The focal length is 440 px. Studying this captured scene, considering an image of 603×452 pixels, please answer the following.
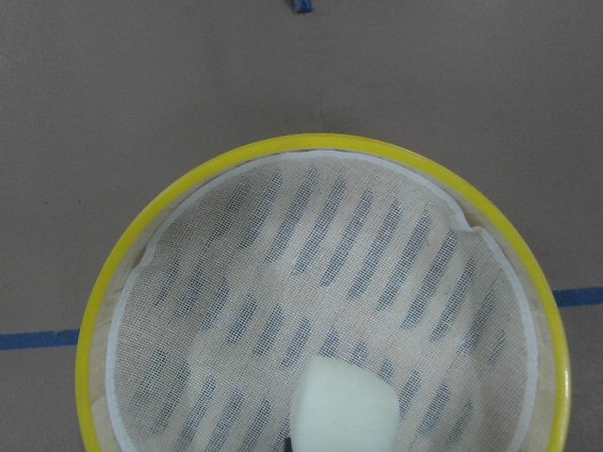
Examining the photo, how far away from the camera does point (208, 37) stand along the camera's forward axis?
254mm

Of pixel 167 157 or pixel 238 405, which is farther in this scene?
pixel 167 157

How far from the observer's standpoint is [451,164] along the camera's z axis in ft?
0.807

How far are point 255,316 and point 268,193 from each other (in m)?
0.065

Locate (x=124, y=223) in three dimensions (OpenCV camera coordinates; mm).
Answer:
(-105, -3, 260)

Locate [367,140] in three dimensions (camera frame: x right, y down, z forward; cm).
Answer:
(2.9, -3.8, 19.1)

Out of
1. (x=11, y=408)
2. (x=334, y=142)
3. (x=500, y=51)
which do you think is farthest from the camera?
(x=11, y=408)

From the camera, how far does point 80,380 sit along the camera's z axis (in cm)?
19.7

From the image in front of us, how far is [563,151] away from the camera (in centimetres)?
24.1

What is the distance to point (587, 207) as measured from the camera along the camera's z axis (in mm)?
241

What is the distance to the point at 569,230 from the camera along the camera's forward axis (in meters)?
0.241

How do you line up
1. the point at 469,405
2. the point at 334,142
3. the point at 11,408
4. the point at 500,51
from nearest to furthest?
1. the point at 334,142
2. the point at 469,405
3. the point at 500,51
4. the point at 11,408

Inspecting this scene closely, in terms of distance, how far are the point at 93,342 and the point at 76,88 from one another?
6.02 inches

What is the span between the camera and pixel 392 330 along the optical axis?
225 millimetres

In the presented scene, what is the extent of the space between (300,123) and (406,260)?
0.098m

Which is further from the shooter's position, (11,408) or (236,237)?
(11,408)

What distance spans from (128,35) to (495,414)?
289 mm

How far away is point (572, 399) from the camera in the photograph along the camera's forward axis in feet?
0.780

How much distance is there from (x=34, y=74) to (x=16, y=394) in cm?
19.5

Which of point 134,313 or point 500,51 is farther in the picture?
point 500,51

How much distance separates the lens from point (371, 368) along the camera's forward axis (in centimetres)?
22.7

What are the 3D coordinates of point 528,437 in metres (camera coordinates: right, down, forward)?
(0.106, 0.098, 0.204)

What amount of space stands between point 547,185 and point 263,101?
16.7cm
